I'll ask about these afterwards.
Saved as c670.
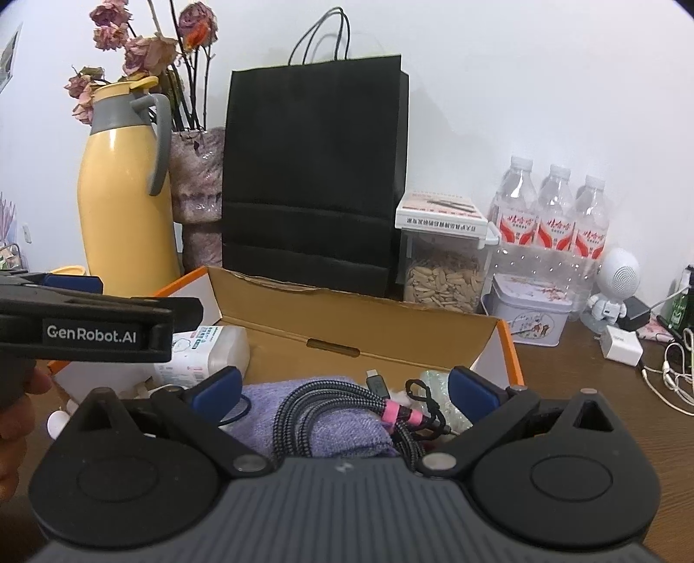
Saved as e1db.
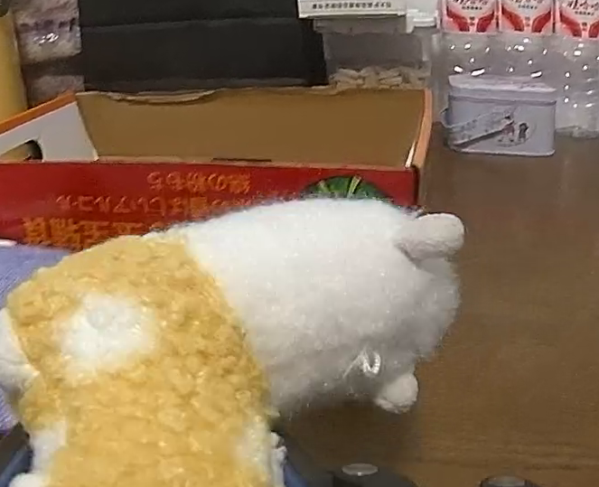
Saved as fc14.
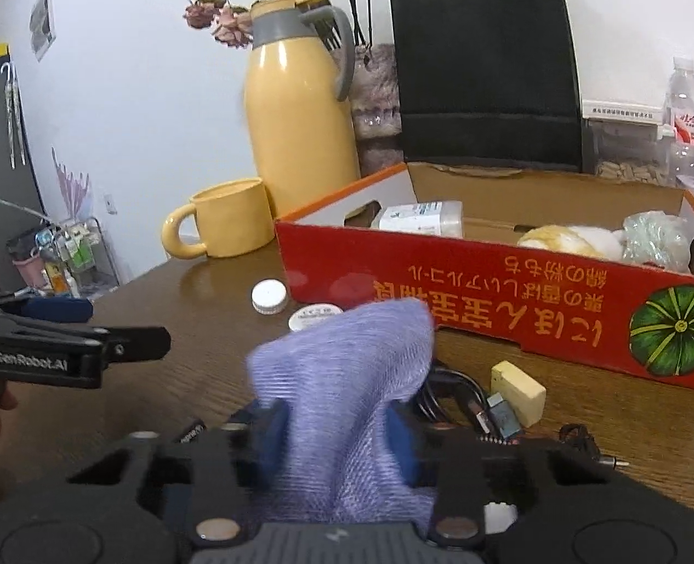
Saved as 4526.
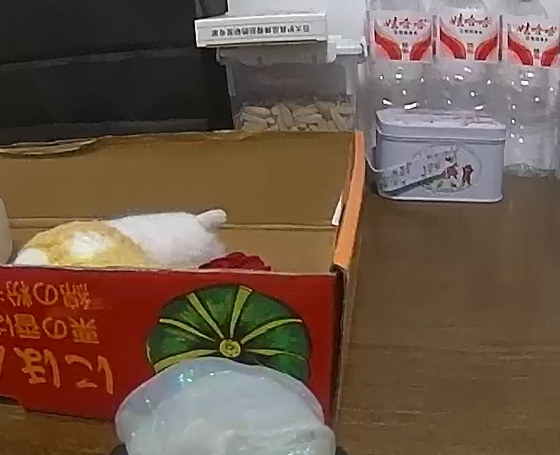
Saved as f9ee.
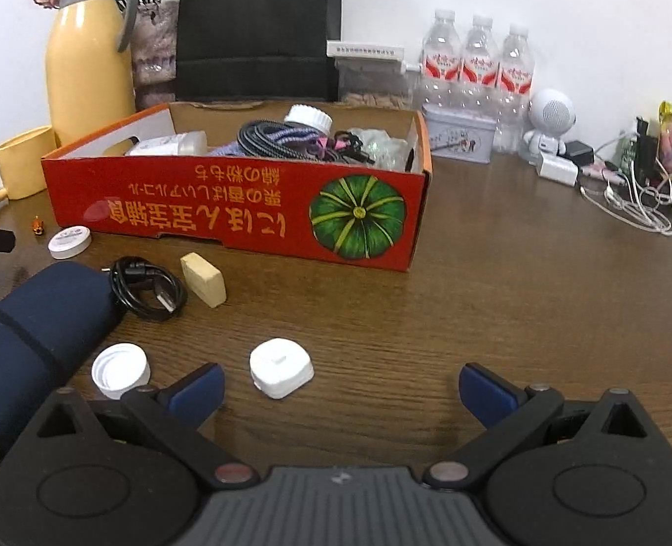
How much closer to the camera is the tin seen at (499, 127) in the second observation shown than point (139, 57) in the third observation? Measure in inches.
15 inches.
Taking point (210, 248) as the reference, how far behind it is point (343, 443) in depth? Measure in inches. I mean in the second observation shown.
4 inches.
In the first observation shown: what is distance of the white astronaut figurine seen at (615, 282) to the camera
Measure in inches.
14 inches.
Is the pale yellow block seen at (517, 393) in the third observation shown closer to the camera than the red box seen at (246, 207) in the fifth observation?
Yes.
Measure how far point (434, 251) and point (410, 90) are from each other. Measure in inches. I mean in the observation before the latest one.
8 inches.
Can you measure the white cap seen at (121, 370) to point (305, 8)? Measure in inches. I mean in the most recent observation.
19 inches.
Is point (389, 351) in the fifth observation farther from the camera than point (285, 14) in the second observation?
No.
